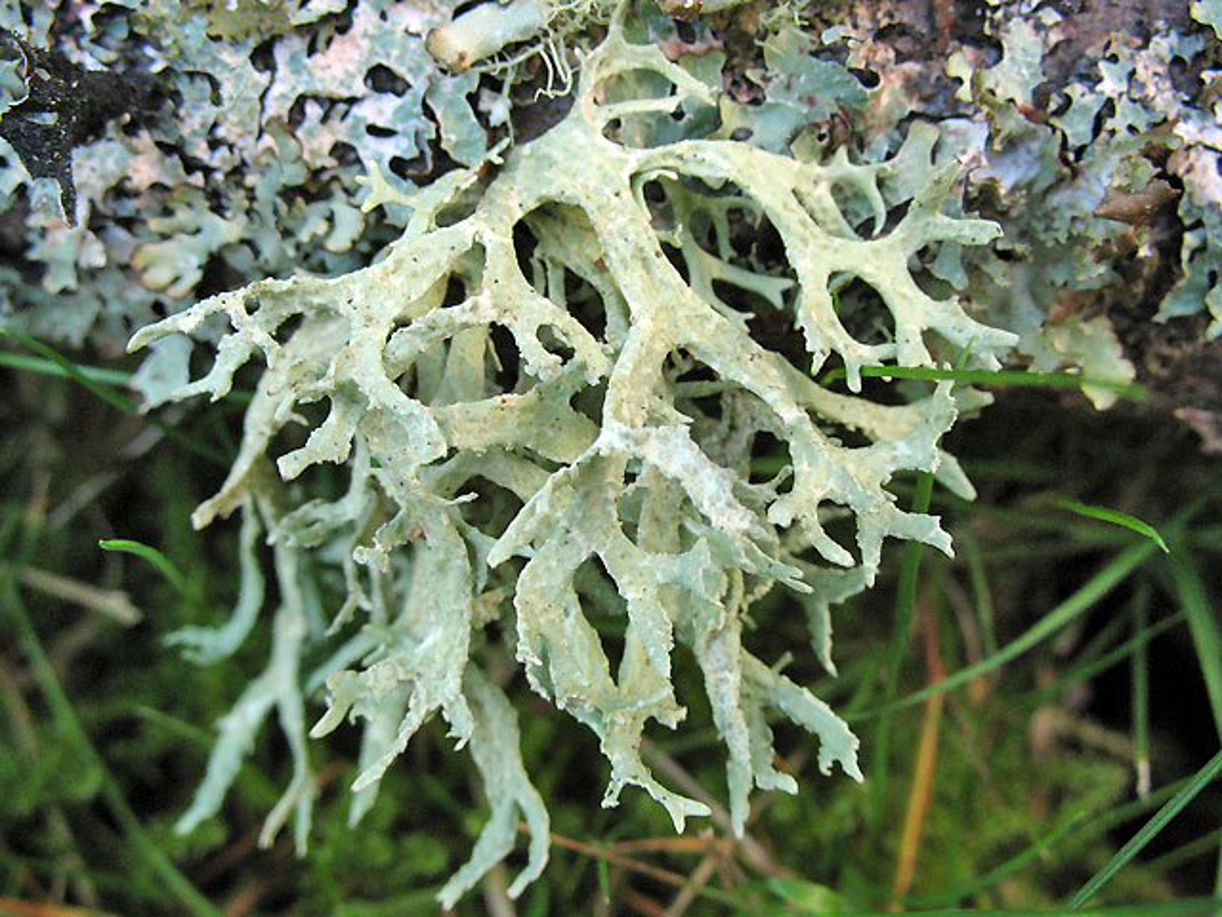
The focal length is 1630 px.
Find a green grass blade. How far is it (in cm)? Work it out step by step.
Pixel: (900, 644)
Opposite edges: (873, 816), (927, 472)
Size in the image = √((927 − 873)² + (816 − 472)²) = 348 px
Physical size ≈ 2.6 cm
Distance from the camera = focal length × physical size / size in the image = 1630 × 2.6 / 348 = 12.2 cm
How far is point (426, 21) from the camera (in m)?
0.112
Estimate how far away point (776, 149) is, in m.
0.113
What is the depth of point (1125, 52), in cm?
11.3
